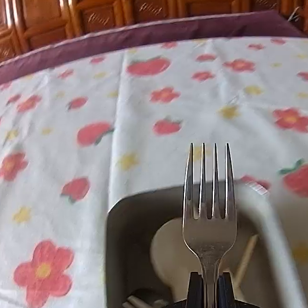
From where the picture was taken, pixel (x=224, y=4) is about 108.5 cm away.
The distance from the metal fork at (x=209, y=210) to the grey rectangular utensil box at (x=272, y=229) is 7.1 cm.
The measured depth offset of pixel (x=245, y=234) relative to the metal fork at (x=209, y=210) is 8.3 cm.
